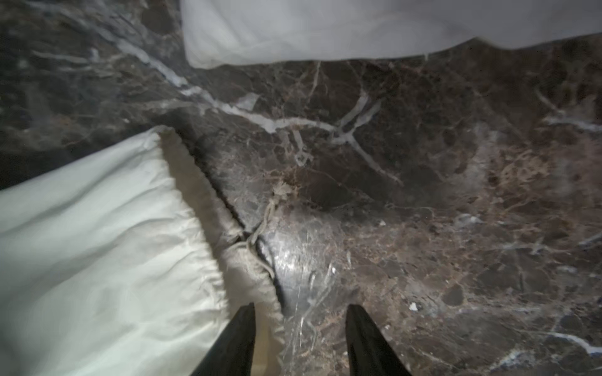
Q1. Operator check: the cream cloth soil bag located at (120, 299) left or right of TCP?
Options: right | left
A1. left

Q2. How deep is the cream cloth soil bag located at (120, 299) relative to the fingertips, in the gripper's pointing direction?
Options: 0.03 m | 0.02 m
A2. 0.02 m

